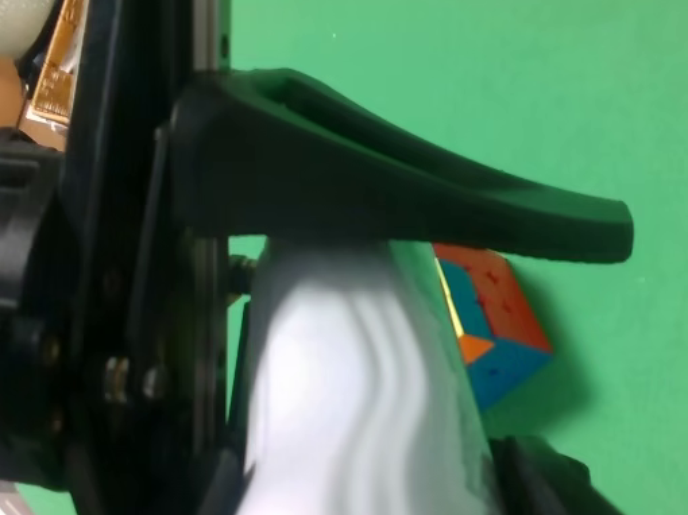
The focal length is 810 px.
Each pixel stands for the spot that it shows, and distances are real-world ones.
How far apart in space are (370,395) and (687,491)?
21.7 centimetres

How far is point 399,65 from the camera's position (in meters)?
0.462

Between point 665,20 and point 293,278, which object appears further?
point 665,20

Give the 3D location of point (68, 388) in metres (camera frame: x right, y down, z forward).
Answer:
(-0.039, 0.019, 0.115)

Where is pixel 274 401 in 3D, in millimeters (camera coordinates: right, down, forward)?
(-9, 19, 105)

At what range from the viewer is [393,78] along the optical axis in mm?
464

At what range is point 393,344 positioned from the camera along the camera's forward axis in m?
0.109

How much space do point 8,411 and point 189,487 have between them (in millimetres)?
30

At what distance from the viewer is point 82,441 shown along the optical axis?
117 mm

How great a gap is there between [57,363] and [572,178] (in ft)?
0.904

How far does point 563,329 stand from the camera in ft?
1.081

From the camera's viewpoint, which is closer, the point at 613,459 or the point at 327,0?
the point at 613,459

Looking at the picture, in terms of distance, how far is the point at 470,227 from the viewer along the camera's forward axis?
12.1 centimetres

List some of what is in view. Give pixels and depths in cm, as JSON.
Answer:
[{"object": "cube", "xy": [495, 324], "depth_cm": 31.7}]

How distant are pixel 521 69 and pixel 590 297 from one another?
4.87 inches

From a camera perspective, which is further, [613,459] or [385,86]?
[385,86]

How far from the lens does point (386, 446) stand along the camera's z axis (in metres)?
0.096

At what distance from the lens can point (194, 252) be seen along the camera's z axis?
0.128 meters
